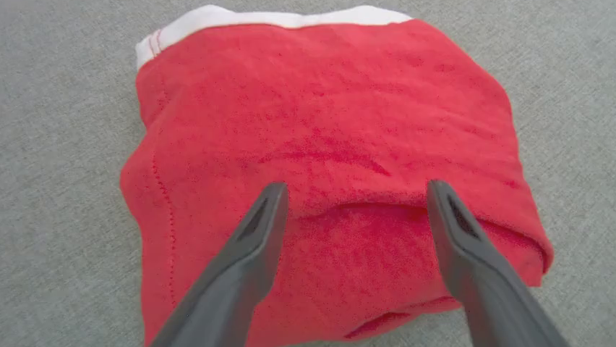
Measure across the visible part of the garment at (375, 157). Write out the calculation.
Physical size ~ 15.6 cm
Edge pixels: (125, 197), (515, 136)
Size in pixels = sqrt((515 - 125)**2 + (197 - 136)**2) = 395 px
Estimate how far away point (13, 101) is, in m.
0.170
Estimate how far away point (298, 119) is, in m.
0.121
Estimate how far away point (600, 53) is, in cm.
21.8
